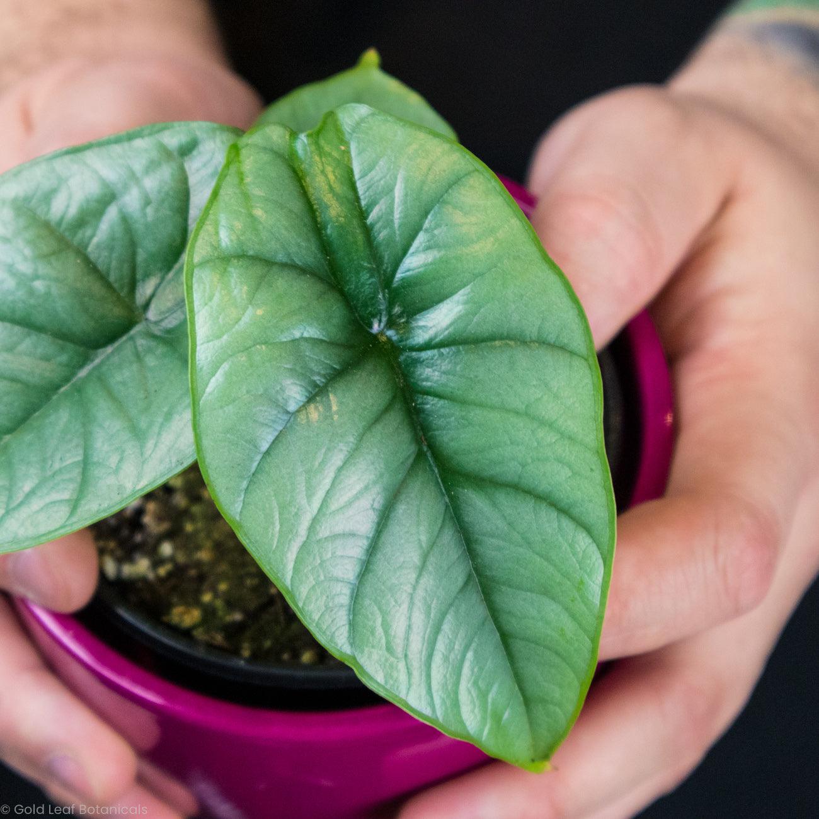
The depth of the pot rim at [377, 712] is twenty-one centimetres.
Relative to the camera, the black nursery pot at [325, 680] sits at a depth of twenty-two centimetres.
Comparing the point at [326, 594] and the point at [123, 295], the more distant object is the point at [123, 295].
The green leaf at [407, 419] lies at roughly eighteen centimetres from the camera.
The point at [573, 401] is at a depth of seventeen centimetres.
